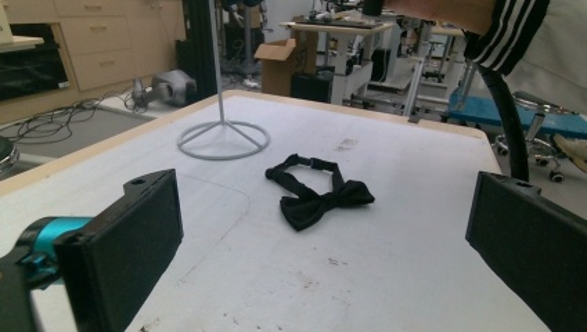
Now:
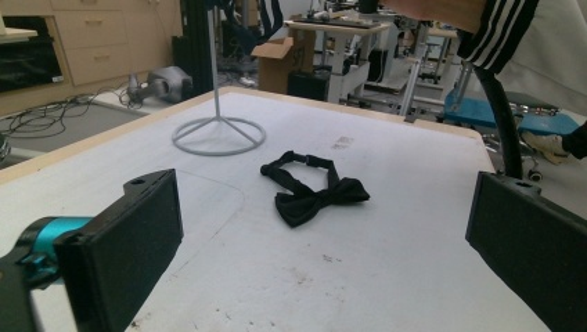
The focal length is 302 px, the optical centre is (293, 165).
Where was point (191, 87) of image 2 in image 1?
[195, 90]
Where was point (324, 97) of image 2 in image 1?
[327, 98]
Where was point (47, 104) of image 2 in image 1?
[54, 110]
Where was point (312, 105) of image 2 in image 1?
[315, 107]
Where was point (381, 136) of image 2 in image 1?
[385, 137]
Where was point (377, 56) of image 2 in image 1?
[380, 55]
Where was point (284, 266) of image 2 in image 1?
[290, 270]
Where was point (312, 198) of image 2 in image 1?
[317, 201]
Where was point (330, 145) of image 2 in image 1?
[334, 148]
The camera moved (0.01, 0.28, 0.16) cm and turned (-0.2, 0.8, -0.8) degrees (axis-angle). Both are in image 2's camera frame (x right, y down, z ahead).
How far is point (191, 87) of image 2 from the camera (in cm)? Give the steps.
Same point in image 1: (195, 90)
Lens distortion: small
Corrected for the turn = (195, 90) rotated by (0.2, -0.8, 0.8) degrees = (191, 87)
Disparity in x = 191 − 191 = 0 px, too small to triangulate
Depth by eye ≈ 232.9 cm
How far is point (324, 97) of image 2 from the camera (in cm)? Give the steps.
Same point in image 1: (327, 98)
Lens distortion: small
Corrected for the turn = (327, 98) rotated by (0.2, -0.8, 0.8) degrees = (324, 97)
Disparity in x = 324 − 324 = 0 px, too small to triangulate
Depth by eye ≈ 219.3 cm
